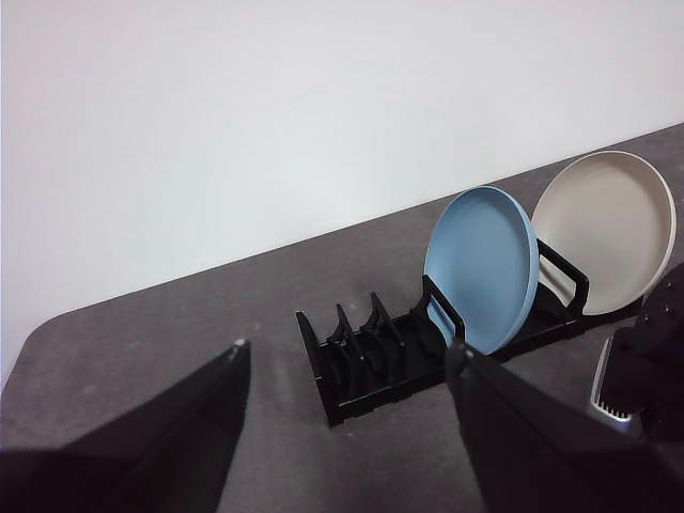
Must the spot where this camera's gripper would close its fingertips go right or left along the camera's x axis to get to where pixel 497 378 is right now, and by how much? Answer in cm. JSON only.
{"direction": "right", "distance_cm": 3.2}

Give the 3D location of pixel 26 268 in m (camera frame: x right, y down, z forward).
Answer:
(-0.518, 0.018, 0.781)

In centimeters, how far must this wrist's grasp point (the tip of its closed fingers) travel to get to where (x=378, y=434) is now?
43.1

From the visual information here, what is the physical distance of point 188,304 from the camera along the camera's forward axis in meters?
0.790

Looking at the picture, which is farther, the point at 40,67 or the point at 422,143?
the point at 422,143

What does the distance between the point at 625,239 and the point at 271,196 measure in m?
0.536

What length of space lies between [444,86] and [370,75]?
5.18 inches

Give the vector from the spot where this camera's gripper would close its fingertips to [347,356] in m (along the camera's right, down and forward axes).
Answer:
(-0.002, 0.095, 0.465)

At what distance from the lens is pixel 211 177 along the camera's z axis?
0.793 meters

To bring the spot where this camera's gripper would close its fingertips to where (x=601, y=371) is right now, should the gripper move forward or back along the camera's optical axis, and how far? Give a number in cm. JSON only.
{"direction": "forward", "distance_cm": 27.0}

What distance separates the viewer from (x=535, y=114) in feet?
2.916

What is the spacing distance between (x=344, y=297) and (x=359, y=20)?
1.375 feet

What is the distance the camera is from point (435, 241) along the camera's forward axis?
2.121 feet

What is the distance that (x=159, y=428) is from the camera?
0.280ft

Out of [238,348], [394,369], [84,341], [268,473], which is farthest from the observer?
[84,341]

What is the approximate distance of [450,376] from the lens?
0.402ft

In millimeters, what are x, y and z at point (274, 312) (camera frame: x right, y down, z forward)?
(-114, 83, 732)

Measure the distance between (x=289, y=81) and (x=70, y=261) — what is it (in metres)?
0.459

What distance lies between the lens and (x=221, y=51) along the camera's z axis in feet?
2.327

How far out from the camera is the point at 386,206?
90.9 centimetres

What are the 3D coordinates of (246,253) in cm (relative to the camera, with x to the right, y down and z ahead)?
(-18.8, -0.7, 87.8)

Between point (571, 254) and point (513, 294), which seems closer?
point (513, 294)

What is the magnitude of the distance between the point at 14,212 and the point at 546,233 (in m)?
0.777

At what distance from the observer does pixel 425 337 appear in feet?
1.998

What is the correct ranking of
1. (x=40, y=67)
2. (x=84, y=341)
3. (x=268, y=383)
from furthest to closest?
(x=84, y=341), (x=40, y=67), (x=268, y=383)

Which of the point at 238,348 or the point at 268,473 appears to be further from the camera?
the point at 268,473

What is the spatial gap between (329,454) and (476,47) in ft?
2.171
